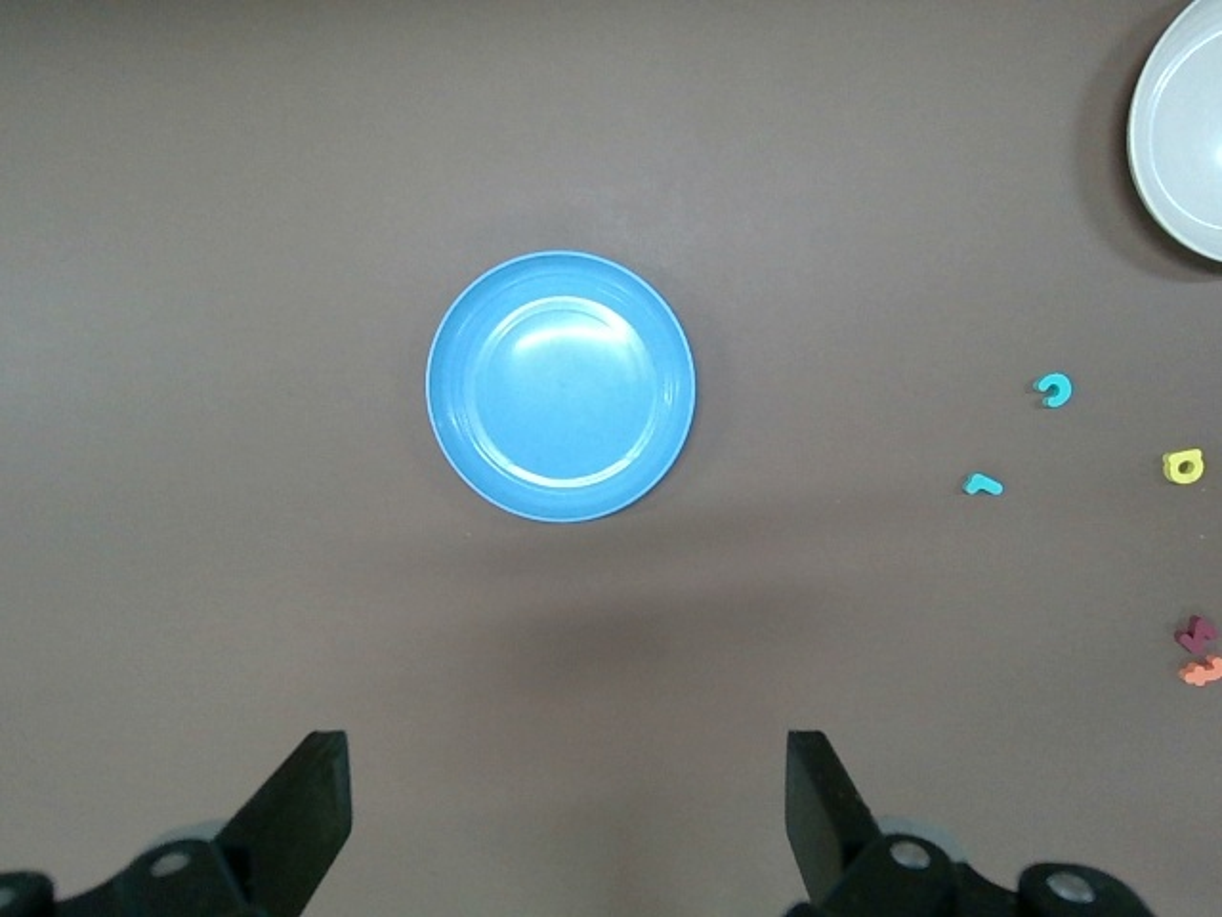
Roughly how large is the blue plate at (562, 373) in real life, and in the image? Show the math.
Actual size: about 19.7 cm
Edges: (426, 386), (694, 386)
Size in the image = 694 - 426 = 268 px
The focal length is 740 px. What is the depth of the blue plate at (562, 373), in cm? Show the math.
Depth = focal length * actual size / size in the image = 740 * 19.7 / 268 = 54.4 cm
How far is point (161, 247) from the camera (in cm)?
55.9
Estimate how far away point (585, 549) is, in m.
0.581
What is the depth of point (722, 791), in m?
0.605
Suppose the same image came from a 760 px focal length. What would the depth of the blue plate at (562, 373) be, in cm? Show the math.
Depth = focal length * actual size / size in the image = 760 * 19.7 / 268 = 55.9 cm
